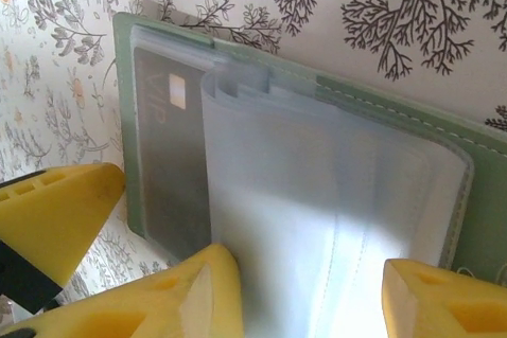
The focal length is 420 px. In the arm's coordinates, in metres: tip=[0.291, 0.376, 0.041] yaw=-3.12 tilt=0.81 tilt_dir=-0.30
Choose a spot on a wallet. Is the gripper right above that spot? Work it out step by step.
Wallet: at (321, 175)
Spot straight below the gripper: (336, 256)
Offset right in the image ≈ -0.003 m
Offset up in the image ≈ 0.021 m
Image right, in the arm's axes = (cos(yaw), sin(yaw)) = (cos(-3.12), sin(-3.12)) = (-1.000, -0.022)
Image up, in the arm's axes = (-sin(yaw), cos(yaw)) = (0.022, -1.000)
Move = offset right · image right + offset up · image up = -0.003 · (-1.000, -0.022) + 0.021 · (0.022, -1.000) = (0.003, -0.021) m
Goal = tip + move = (0.291, 0.376) + (0.003, -0.021) = (0.294, 0.355) m
Distance to move = √(0.003² + (-0.021)²) = 0.021 m
Lined up (within 0.02 m)? 0.021 ≥ 0.02, so no
